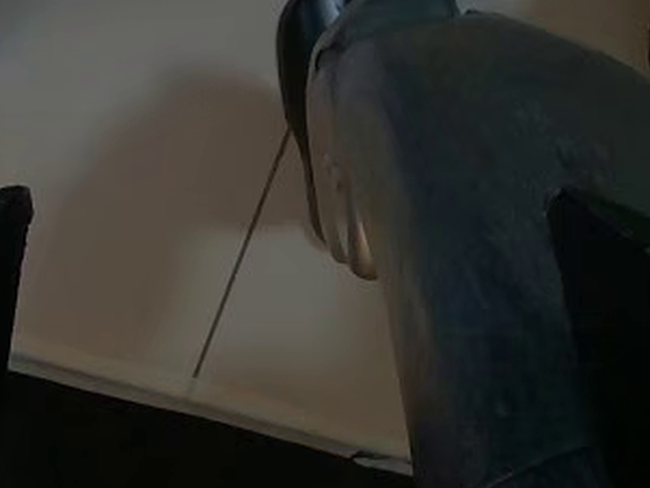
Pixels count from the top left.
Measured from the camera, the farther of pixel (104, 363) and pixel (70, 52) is pixel (104, 363).
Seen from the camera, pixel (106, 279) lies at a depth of 64.5 cm.
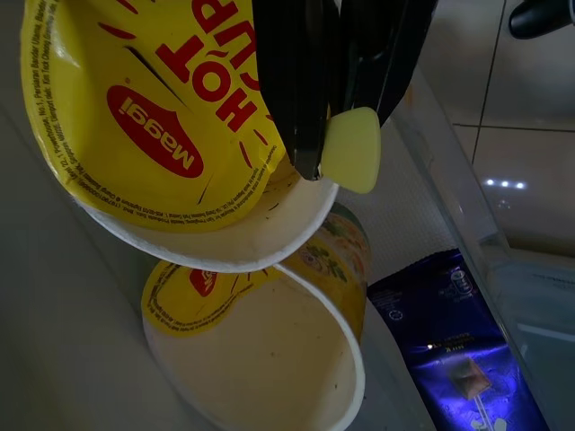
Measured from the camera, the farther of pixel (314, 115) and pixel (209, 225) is pixel (209, 225).
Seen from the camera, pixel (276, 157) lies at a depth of 13.0 cm.
